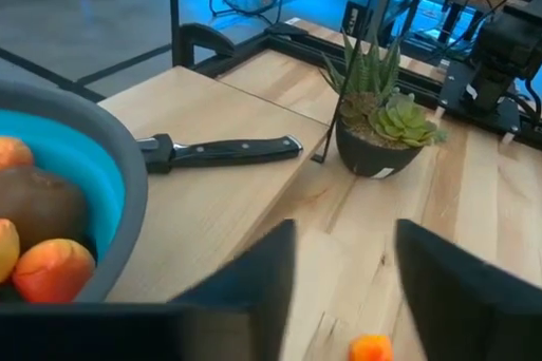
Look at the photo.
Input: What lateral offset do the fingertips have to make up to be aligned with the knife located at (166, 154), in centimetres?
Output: left 12.9 centimetres
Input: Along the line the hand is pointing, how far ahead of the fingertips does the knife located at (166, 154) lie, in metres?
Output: 0.155 metres
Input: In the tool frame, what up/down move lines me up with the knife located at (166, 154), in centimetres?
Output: down 2.0 centimetres
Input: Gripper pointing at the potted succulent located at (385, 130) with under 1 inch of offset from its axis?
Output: no
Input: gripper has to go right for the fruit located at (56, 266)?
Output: no
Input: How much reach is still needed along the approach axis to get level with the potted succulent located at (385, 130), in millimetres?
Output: 243 millimetres
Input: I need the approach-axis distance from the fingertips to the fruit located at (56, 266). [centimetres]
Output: 2.4 centimetres
